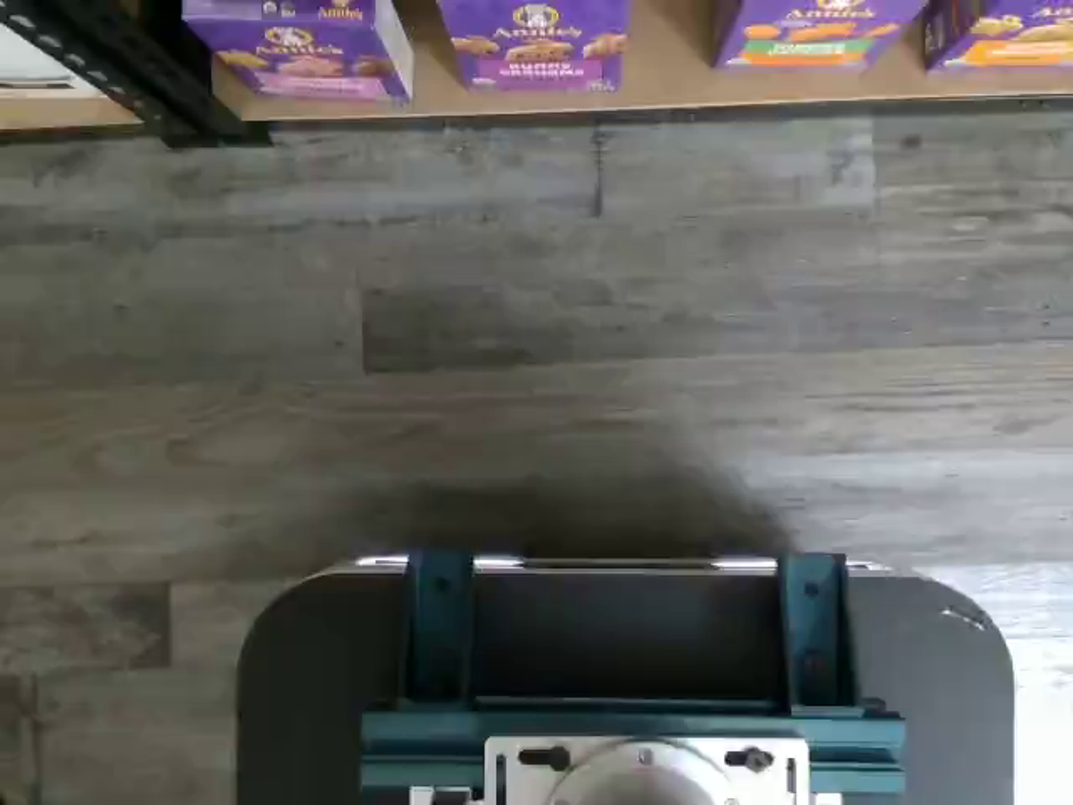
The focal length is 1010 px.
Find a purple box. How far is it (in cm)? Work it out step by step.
Location: (300, 47)
Endpoints: (212, 50), (409, 50)
Size in pixels = 409 - 212 = 197 px
Real size: about 15.9 cm
Distance from the camera = focal length * real size / size in pixels = 1010 * 15.9 / 197 = 81.5 cm
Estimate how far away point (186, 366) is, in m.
1.00
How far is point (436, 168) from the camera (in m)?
0.99
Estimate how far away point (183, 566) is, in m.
1.00
